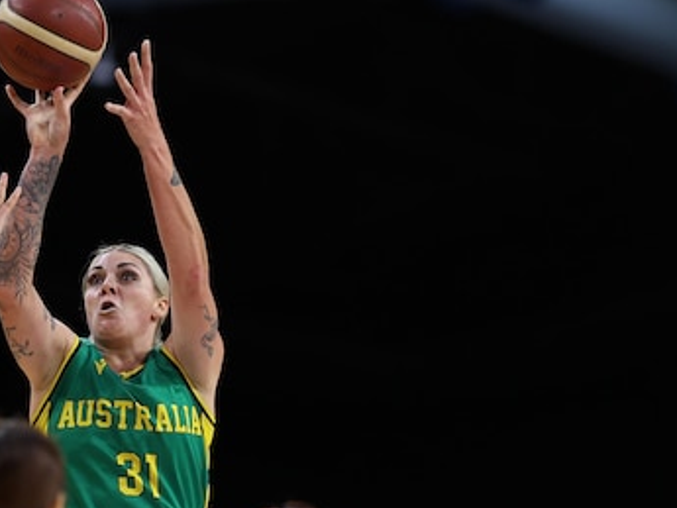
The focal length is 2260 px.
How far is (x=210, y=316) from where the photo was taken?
6886 millimetres

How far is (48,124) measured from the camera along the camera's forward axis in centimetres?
663

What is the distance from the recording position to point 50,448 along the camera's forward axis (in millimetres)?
4594

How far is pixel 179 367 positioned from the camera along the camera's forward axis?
685 cm

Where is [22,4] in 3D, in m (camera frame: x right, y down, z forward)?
(-0.95, -0.75, 6.77)

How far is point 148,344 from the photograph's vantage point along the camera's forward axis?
22.4 feet

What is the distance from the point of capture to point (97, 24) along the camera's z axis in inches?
271

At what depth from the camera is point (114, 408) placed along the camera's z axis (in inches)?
261

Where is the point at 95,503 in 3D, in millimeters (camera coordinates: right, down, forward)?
(-710, 729, 6551)

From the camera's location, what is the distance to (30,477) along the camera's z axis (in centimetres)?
452

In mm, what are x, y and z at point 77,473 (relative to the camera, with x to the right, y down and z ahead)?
(-767, 647, 6593)
